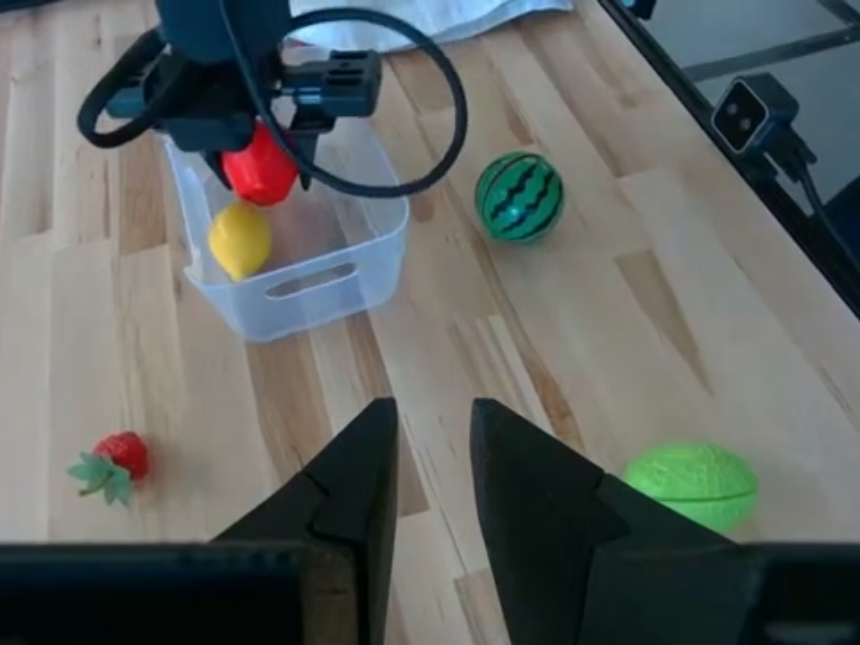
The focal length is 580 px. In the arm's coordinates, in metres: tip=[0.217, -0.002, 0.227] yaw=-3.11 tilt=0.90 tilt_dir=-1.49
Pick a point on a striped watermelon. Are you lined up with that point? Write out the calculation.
Striped watermelon: pixel (520, 196)
Spot straight below the gripper: (439, 596)
Error right in the image ~ 0.065 m
Error up in the image ~ 0.243 m
Image right, in the arm's axes = (cos(yaw), sin(yaw)) = (cos(-3.11), sin(-3.11)) = (-1.000, -0.032)
Image up, in the arm's axes = (-sin(yaw), cos(yaw)) = (0.032, -1.000)
Move = error right * image right + error up * image up = 0.065 * (-1.000, -0.032) + 0.243 * (0.032, -1.000) = (-0.057, -0.245) m
New position = tip + move = (0.217, -0.002) + (-0.057, -0.245) = (0.160, -0.247) m
Length of the move = sqrt((-0.057)**2 + (-0.245)**2) = 0.252 m
Lined up (within 0.02 m)? 0.252 >= 0.02, so no
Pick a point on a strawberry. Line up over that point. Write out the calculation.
Strawberry: pixel (113, 466)
Spot straight below the gripper: (439, 596)
Error right in the image ~ -0.183 m
Error up in the image ~ 0.065 m
Image right, in the arm's axes = (cos(yaw), sin(yaw)) = (cos(-3.11), sin(-3.11)) = (-1.000, -0.032)
Image up, in the arm's axes = (-sin(yaw), cos(yaw)) = (0.032, -1.000)
Move = error right * image right + error up * image up = -0.183 * (-1.000, -0.032) + 0.065 * (0.032, -1.000) = (0.185, -0.059) m
New position = tip + move = (0.217, -0.002) + (0.185, -0.059) = (0.402, -0.061) m
Length of the move = sqrt(0.185**2 + (-0.059)**2) = 0.194 m
Lined up to begin with (within 0.02 m)? 0.194 >= 0.02, so no
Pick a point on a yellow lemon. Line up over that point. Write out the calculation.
Yellow lemon: pixel (240, 232)
Spot straight below the gripper: (439, 596)
Error right in the image ~ -0.121 m
Error up in the image ~ 0.212 m
Image right, in the arm's axes = (cos(yaw), sin(yaw)) = (cos(-3.11), sin(-3.11)) = (-1.000, -0.032)
Image up, in the arm's axes = (-sin(yaw), cos(yaw)) = (0.032, -1.000)
Move = error right * image right + error up * image up = -0.121 * (-1.000, -0.032) + 0.212 * (0.032, -1.000) = (0.128, -0.208) m
New position = tip + move = (0.217, -0.002) + (0.128, -0.208) = (0.345, -0.210) m
Length of the move = sqrt(0.128**2 + (-0.208)**2) = 0.244 m
Lined up to begin with (within 0.02 m)? 0.244 >= 0.02, so no
